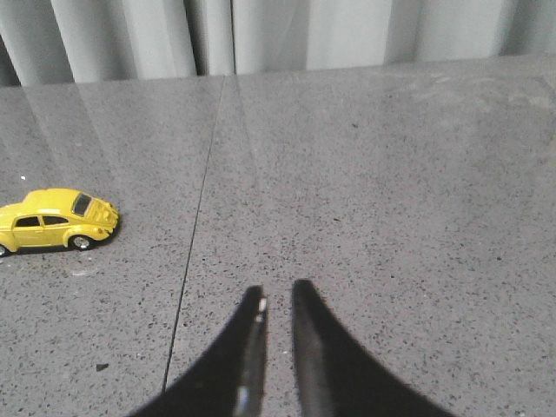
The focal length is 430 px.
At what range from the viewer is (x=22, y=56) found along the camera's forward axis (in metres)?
0.656

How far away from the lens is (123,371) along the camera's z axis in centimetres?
26.7

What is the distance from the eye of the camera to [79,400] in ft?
0.831

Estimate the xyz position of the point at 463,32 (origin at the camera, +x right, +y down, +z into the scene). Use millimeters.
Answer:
(281, -248, 645)

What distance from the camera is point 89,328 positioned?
294 mm

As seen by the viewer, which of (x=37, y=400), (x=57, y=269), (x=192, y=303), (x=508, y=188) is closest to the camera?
(x=37, y=400)

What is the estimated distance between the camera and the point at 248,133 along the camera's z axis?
505mm

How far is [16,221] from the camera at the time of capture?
345 millimetres

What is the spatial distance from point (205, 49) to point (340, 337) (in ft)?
2.055

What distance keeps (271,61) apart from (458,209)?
15.95 inches

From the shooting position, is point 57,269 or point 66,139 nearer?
point 57,269

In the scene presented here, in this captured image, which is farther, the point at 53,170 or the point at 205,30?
the point at 205,30

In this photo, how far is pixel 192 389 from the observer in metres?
0.068

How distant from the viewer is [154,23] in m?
0.614

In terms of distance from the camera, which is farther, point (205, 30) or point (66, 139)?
point (205, 30)

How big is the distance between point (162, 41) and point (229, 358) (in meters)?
0.615

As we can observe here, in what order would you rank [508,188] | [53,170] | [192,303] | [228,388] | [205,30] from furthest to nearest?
[205,30] > [53,170] > [508,188] > [192,303] > [228,388]

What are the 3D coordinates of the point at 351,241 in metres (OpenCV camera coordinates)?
(0.062, 0.035, 0.348)

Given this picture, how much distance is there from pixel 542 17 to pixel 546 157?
1.096ft

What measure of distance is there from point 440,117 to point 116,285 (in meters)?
0.399

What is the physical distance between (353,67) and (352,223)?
0.368 meters

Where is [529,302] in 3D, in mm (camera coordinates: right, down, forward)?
(171, 70, 291)

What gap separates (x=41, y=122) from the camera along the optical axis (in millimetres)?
560
